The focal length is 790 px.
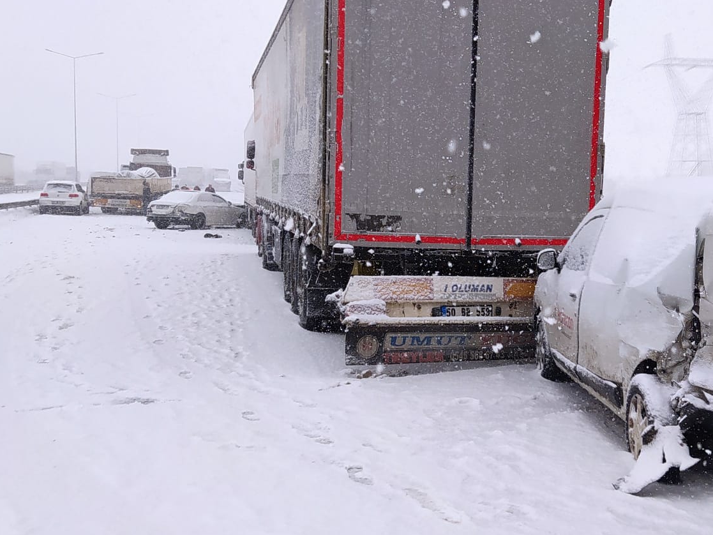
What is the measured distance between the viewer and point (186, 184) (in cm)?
6728

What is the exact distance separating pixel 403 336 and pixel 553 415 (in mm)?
1971

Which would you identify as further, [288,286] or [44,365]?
[288,286]

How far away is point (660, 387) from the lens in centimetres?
463

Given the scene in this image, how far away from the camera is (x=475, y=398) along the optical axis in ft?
22.0

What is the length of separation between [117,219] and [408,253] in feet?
91.1

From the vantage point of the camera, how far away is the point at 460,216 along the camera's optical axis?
7.57 meters

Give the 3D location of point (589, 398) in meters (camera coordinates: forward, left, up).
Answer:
(6.69, -2.04, -1.15)

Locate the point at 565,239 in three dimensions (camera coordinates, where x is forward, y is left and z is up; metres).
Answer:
(7.74, -2.10, 0.28)

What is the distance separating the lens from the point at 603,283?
554 cm

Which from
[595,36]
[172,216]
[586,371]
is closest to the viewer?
[586,371]

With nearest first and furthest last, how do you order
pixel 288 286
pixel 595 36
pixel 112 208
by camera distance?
pixel 595 36 → pixel 288 286 → pixel 112 208

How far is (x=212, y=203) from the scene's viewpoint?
29522mm

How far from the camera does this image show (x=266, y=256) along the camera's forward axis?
16.0 m

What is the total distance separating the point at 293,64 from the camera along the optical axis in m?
10.4

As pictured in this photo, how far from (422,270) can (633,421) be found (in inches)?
134

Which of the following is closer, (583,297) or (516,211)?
(583,297)

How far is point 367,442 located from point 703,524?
2395 millimetres

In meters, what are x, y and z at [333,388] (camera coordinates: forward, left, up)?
(7.31, 0.20, -1.12)

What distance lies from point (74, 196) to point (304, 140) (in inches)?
1119

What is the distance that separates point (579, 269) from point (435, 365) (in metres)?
2.52

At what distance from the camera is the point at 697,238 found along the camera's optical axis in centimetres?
451

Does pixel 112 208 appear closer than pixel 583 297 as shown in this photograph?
No
